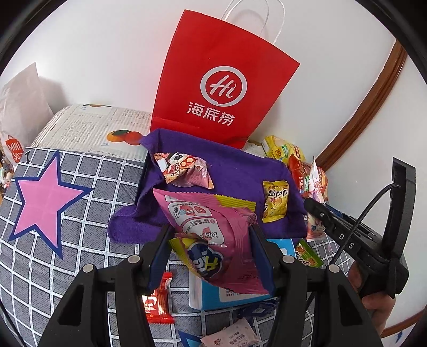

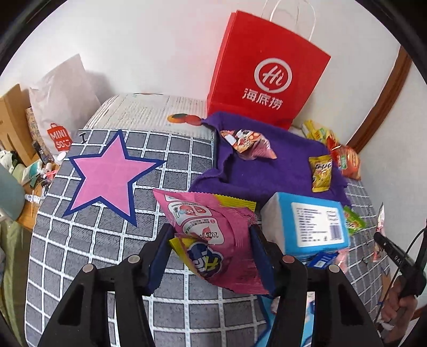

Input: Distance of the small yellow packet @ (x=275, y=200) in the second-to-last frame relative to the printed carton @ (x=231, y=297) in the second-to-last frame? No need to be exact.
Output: 20 centimetres
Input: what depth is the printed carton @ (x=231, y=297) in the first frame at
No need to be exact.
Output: 15 centimetres
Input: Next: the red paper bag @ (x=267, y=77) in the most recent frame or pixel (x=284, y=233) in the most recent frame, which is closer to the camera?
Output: pixel (x=284, y=233) in the most recent frame
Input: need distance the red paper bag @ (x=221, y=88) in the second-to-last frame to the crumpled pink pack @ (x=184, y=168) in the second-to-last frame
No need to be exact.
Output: 16 centimetres
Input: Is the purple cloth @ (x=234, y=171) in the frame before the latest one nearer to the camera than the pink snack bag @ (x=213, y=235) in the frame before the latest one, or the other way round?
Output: the pink snack bag
